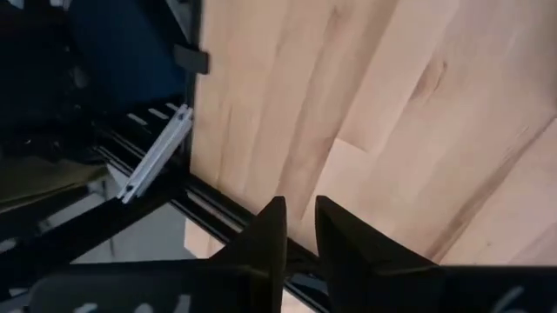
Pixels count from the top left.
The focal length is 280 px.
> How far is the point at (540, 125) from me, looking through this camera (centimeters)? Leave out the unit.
19.9
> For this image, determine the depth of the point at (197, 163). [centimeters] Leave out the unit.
42.9
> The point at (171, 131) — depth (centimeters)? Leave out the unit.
39.0
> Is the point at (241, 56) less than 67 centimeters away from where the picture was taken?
yes
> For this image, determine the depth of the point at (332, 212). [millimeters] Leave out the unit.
88
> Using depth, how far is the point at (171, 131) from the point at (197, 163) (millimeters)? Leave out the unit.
64
